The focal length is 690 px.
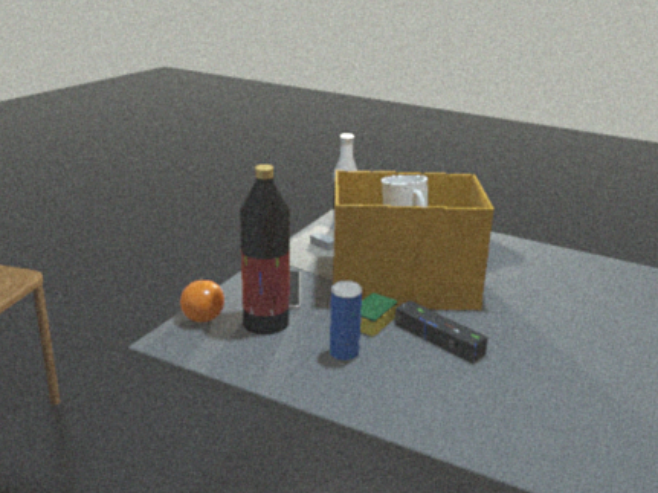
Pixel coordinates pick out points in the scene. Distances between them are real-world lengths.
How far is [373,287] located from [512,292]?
1.044 ft

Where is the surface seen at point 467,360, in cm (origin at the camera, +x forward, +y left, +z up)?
(121.9, -24.7, -20.4)

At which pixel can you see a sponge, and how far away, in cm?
(376, 313), 129.0 cm

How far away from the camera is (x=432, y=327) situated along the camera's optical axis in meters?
1.256

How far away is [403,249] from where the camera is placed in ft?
4.340

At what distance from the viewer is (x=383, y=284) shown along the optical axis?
1356mm

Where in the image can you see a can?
[345,321]

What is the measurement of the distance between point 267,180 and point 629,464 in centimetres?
72.1

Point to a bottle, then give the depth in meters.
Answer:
[264,257], 1.221 meters

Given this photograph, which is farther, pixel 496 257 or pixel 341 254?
pixel 496 257

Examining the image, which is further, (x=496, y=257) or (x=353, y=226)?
(x=496, y=257)

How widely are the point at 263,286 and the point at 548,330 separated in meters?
0.555

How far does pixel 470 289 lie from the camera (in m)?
1.359

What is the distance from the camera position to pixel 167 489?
196.3cm

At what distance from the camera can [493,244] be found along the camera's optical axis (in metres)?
1.670

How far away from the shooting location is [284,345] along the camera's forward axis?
1259mm

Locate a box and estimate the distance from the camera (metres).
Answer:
[441,331], 1.243 metres

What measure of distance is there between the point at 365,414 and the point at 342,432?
0.149 feet

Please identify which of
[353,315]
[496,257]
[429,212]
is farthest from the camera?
[496,257]

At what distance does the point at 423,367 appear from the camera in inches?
47.40

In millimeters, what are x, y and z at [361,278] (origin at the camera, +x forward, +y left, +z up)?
(1351, -64, -63)
